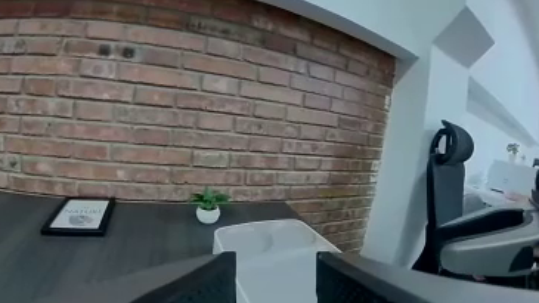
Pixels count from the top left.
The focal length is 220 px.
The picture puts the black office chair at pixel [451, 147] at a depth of 26.8 inches.
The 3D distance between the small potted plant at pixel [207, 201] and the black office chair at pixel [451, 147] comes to 32.7 inches.
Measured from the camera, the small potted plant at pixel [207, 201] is 22.0 inches away.
